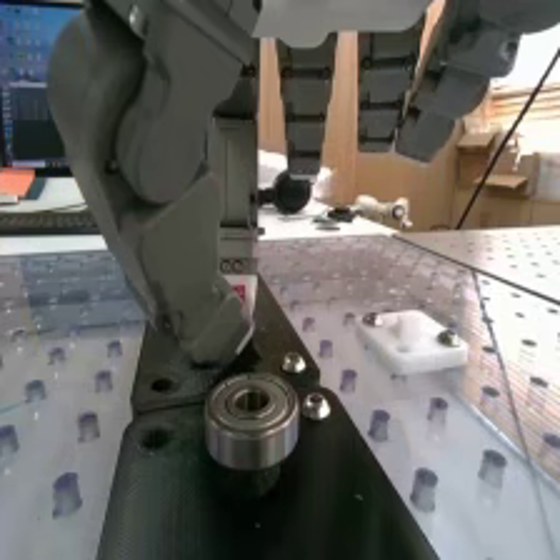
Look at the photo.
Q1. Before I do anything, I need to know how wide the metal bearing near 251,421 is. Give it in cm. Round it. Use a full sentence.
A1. The metal bearing near 251,421 is roughly 2 centimeters across.

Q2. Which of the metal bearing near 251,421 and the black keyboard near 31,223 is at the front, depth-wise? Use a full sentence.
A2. Comparing how far the metal bearing near 251,421 and the black keyboard near 31,223 are from the camera, the nearer is the metal bearing.

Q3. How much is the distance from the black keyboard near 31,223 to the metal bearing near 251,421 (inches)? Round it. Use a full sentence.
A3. The 3D distance between the black keyboard near 31,223 and the metal bearing near 251,421 comes to 34 inches.

